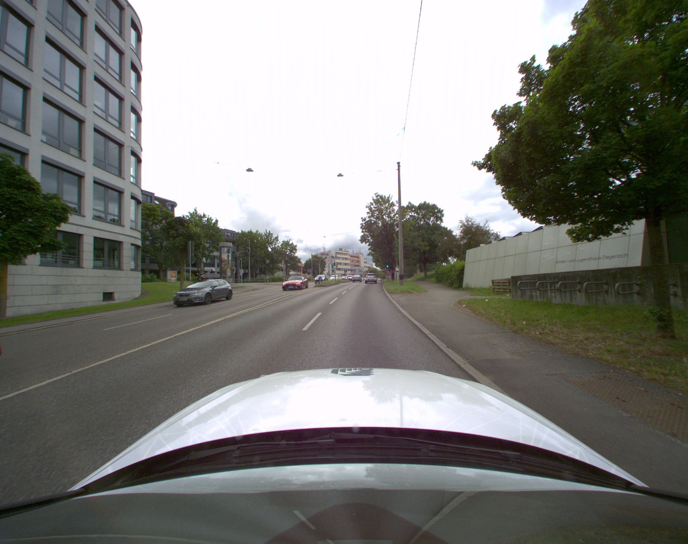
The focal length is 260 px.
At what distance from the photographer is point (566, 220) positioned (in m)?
5.87

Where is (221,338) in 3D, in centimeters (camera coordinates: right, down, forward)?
(-303, 158, 613)

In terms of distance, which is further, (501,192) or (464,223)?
(464,223)

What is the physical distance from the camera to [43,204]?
1087 centimetres

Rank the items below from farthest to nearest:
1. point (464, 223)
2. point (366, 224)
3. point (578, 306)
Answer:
point (366, 224) > point (464, 223) > point (578, 306)

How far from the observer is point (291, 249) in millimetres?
77513

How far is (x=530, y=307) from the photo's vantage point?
802 centimetres

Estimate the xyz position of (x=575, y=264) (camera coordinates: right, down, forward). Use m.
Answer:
(9.54, -0.26, 10.85)

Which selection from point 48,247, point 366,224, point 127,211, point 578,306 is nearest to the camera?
point 578,306

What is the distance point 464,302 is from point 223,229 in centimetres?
6455

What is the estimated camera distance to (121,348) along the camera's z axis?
17.5 feet

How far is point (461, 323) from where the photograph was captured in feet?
23.2

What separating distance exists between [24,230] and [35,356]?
9.76 meters

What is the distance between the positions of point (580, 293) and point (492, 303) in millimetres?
2547

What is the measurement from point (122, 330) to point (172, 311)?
4810 millimetres

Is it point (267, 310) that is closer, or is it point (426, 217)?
point (267, 310)

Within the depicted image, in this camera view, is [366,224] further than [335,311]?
Yes

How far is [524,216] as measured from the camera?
20.2 feet

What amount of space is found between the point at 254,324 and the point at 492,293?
12.1 m

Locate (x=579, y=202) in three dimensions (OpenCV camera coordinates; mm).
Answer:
(5458, -1586, 6090)

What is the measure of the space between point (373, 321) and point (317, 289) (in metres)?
15.9

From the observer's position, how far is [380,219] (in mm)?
30412

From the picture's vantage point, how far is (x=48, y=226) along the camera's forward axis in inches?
411
